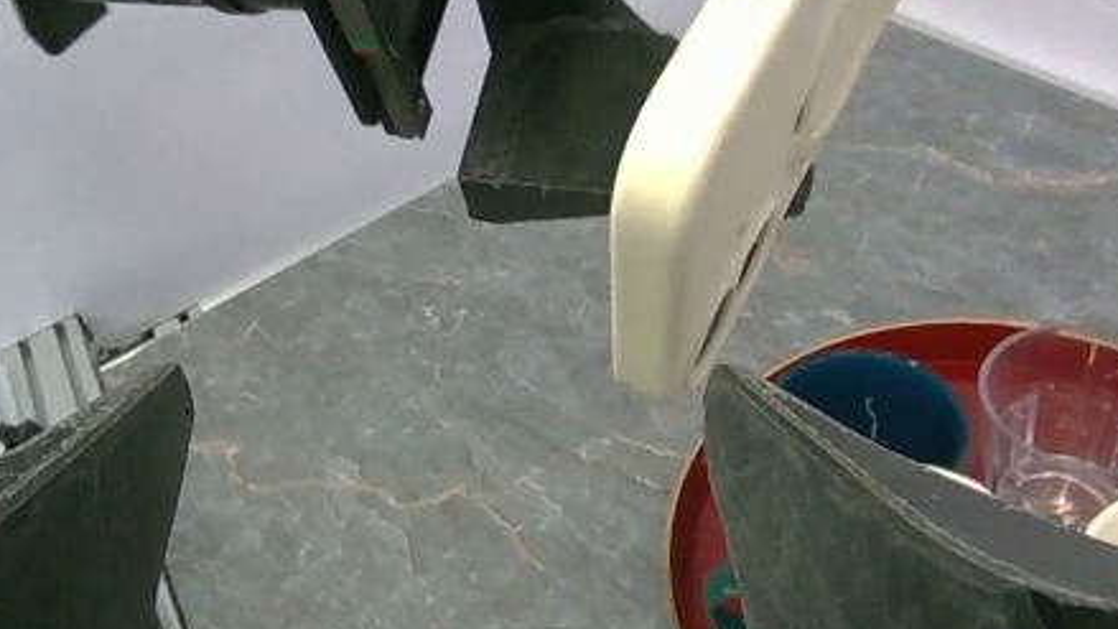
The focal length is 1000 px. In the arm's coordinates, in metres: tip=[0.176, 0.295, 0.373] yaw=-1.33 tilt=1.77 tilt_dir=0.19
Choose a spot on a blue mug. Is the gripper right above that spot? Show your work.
Blue mug: pixel (879, 393)
Spot straight below the gripper: below the picture
Offset right in the picture ≈ 0.143 m
Offset up in the picture ≈ 0.223 m
Picture right, in the arm's axes = (cos(yaw), sin(yaw)) = (cos(-1.33), sin(-1.33)) = (0.238, -0.971)
Picture up, in the arm's axes = (-sin(yaw), cos(yaw)) = (0.971, 0.238)
Move = offset right * picture right + offset up * picture up = 0.143 * (0.238, -0.971) + 0.223 * (0.971, 0.238) = (0.251, -0.086) m
New position = tip + move = (0.176, 0.295) + (0.251, -0.086) = (0.427, 0.209) m
Distance to move = sqrt(0.251^2 + (-0.086)^2) = 0.265 m
Lined up (within 0.02 m)? 0.265 >= 0.02, so no
